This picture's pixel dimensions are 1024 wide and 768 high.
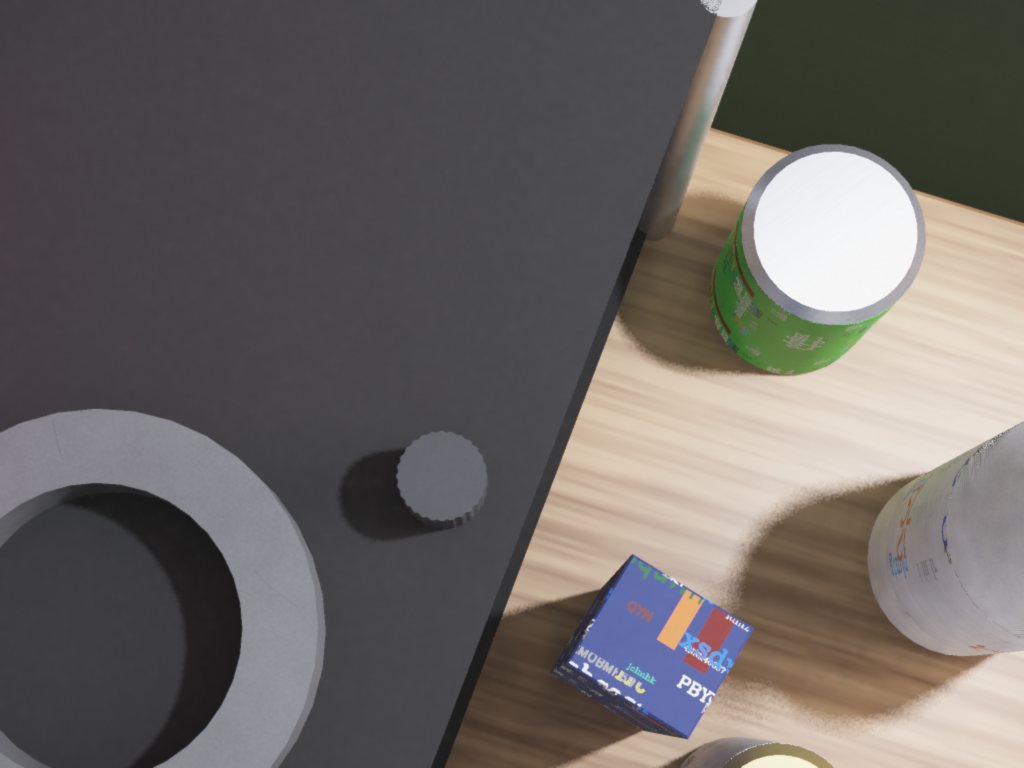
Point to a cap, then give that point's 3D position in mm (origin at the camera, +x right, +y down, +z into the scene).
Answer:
[442,479], at (-18, 25, 535)

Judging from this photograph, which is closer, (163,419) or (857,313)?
(163,419)

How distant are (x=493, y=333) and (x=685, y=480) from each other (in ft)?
0.968

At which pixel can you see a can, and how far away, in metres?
[816, 258], 0.736 metres

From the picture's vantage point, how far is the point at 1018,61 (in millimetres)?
1456

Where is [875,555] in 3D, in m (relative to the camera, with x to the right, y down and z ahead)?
(0.144, 0.068, 0.824)

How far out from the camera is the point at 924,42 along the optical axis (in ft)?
4.841

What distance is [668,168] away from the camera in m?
0.747

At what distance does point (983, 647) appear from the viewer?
2.491ft

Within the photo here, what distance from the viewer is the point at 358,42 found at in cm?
57.9

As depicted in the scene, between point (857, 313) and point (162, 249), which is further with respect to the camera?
point (857, 313)

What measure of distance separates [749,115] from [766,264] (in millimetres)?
1047

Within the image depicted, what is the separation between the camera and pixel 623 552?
842 mm

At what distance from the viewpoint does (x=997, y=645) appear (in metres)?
0.736

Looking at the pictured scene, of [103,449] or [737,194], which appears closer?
[103,449]

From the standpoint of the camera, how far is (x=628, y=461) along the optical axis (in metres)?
0.848

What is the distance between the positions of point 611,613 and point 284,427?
0.134 meters

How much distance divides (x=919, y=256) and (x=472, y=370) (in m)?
0.237

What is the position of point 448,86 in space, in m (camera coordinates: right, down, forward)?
(-0.018, -0.083, 0.577)
